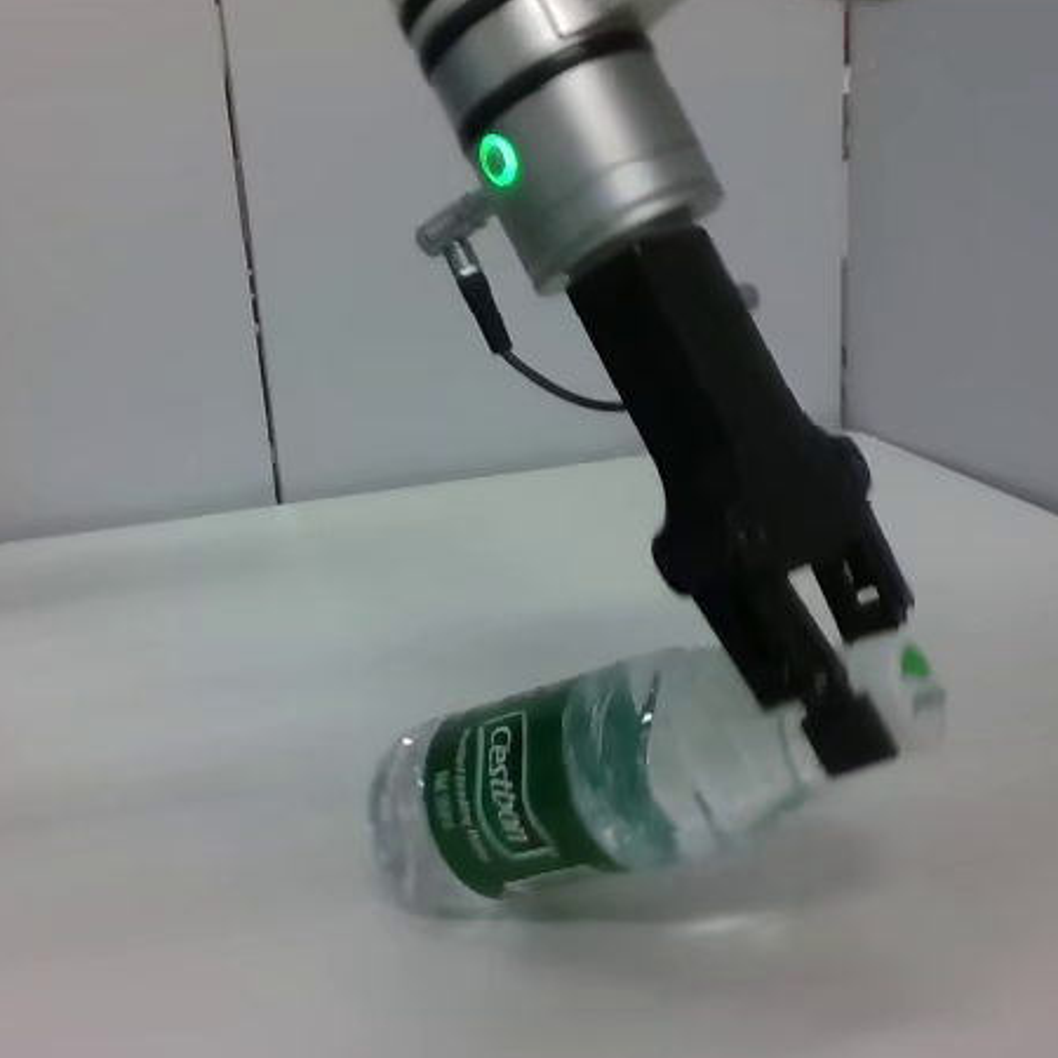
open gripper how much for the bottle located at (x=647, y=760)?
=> approx. 5.6 centimeters
